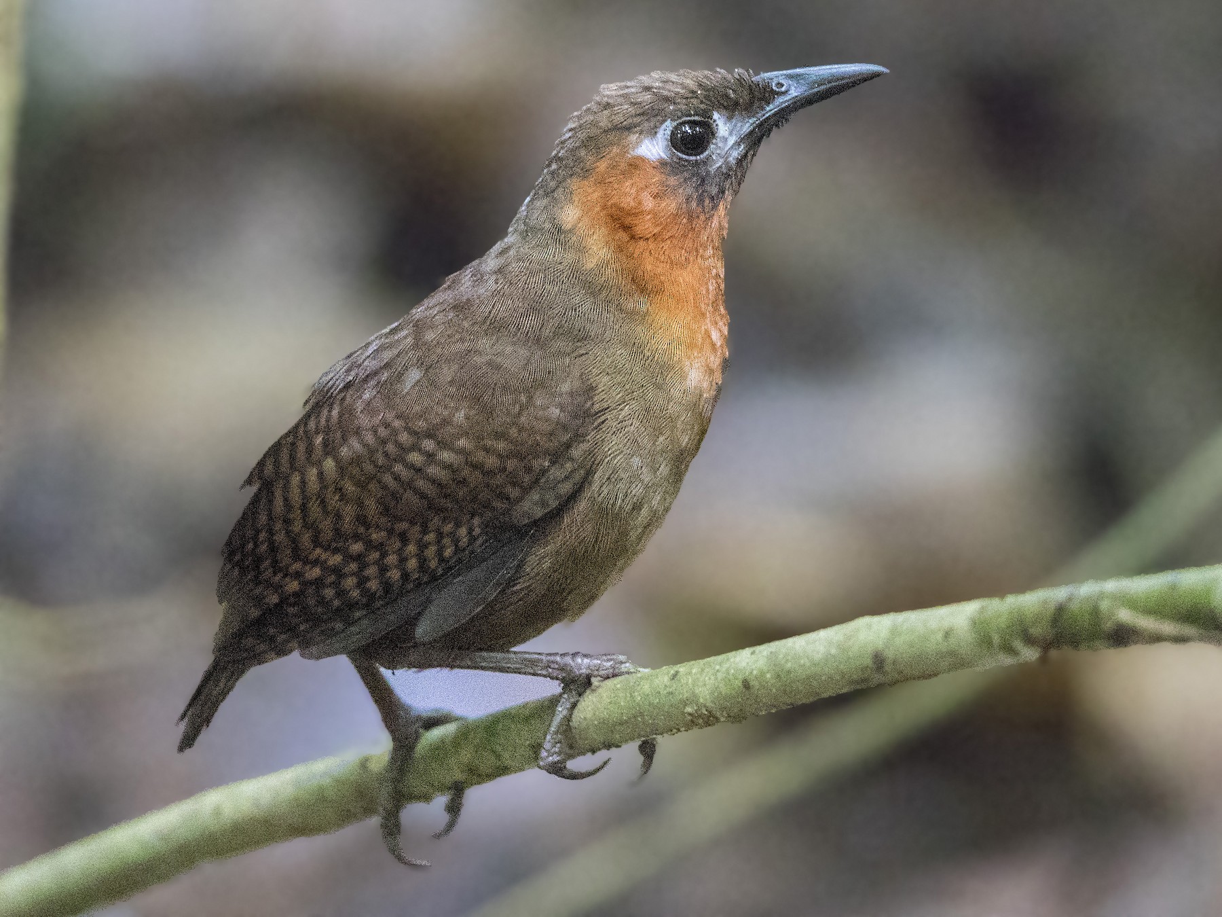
The 3D distance between the spot at x=29, y=569 and the bird at x=508, y=424 comes to 4.8 inches.
Seen from the camera, the bird at x=508, y=424 lies at a depth of 9.4 inches.
Measured in 3D, the distance from the spot at x=566, y=195 to the spot at x=1207, y=621 is 4.3 inches.
The camera sees the spot at x=1207, y=621 at a depth of 6.7 inches.
In camera coordinates, the spot at x=325, y=702 has a depth of 11.7 inches.
